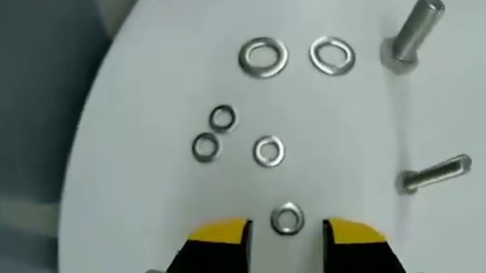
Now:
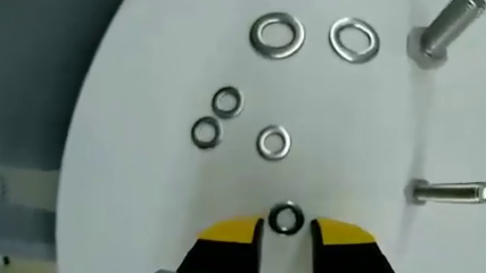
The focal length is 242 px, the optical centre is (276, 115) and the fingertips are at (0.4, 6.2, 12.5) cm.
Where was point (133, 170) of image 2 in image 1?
[138, 186]
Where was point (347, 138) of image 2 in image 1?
[335, 141]
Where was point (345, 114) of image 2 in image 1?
[330, 120]
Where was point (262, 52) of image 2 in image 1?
[250, 73]
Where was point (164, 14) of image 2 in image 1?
[157, 45]
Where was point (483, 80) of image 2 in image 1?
[456, 76]
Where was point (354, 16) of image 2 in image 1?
[330, 35]
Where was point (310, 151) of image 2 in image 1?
[302, 157]
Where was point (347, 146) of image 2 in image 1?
[336, 148]
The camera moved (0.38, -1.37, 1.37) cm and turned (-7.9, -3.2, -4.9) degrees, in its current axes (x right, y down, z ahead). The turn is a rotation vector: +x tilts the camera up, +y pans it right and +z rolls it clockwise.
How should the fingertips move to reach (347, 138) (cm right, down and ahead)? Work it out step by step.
Match in image 1: (335, 141)
Lens distortion: small
With the camera's turn undone = (335, 141) rotated by (7.9, 3.2, 4.9) degrees = (348, 113)
Parallax in y = 113 - 138 = -25 px
Pixels from centre = 113 - 115 = -2 px
Depth = (focal length × move down - pixels from centre × move ahead) / parallax = (242 × (-1.37) - (-2) × 1.37) / (-25) = (-331.54 - (-2.74)) / (-25) = -328.8 / (-25) = 13.2 cm
Right of the camera = (x - centre x) × depth / focal length = (347 - 276) × 13.2 / 242 = 3.9 cm
Down from the camera = (y - centre y) × depth / focal length = (138 - 115) × 13.2 / 242 = 1.3 cm
From the fingertips = (right, down, depth) - fingertips = (3.9, 1.3, 13.2) - (0.4, 6.2, 12.5) = (3.5, -4.9, 0.7) cm
Would closing now pinch that exact spot? no
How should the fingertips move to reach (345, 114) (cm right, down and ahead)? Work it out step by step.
Match in image 1: (330, 120)
Lens distortion: small
With the camera's turn undone = (330, 120) rotated by (7.9, 3.2, 4.9) degrees = (346, 92)
Parallax in y = 92 - 114 = -22 px
Pixels from centre = 92 - 115 = -23 px
Depth = (focal length × move down - pixels from centre × move ahead) / parallax = (242 × (-1.37) - (-23) × 1.37) / (-22) = (-331.54 - (-31.51)) / (-22) = -300.03 / (-22) = 13.6 cm
Right of the camera = (x - centre x) × depth / focal length = (345 - 276) × 13.6 / 242 = 3.9 cm
Down from the camera = (y - centre y) × depth / focal length = (114 - 115) × 13.6 / 242 = -0.1 cm
From the fingertips = (right, down, depth) - fingertips = (3.9, -0.1, 13.6) - (0.4, 6.2, 12.5) = (3.5, -6.3, 1.1) cm
Would closing now pinch that exact spot? no
